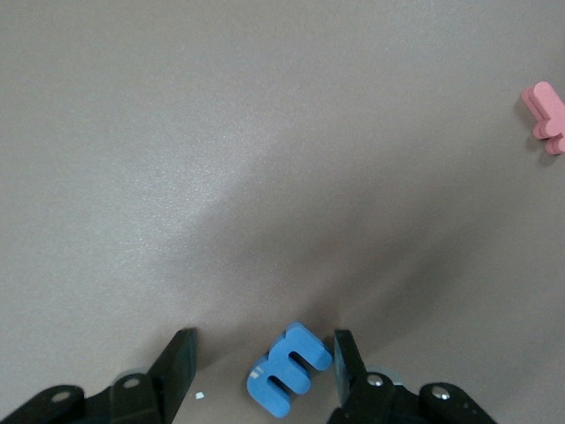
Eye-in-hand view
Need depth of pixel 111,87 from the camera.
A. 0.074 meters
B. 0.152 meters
B
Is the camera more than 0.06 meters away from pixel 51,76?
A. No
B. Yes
B
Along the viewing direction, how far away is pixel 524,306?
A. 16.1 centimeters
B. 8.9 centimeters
A
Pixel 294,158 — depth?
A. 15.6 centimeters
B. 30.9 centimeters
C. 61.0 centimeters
A
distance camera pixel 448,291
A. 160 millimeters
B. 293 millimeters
A
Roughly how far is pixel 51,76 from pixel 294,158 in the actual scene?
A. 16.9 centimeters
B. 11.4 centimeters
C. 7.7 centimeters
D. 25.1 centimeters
B
